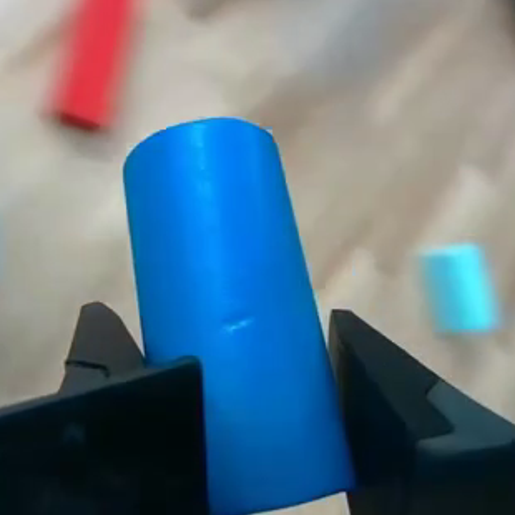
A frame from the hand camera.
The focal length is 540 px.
What width must the gripper clear to close on the blue cylinder-shaped block at (x=233, y=329)?
2.9 cm.
Longest side of the blue cylinder-shaped block at (x=233, y=329) — how long?
6.2 cm.
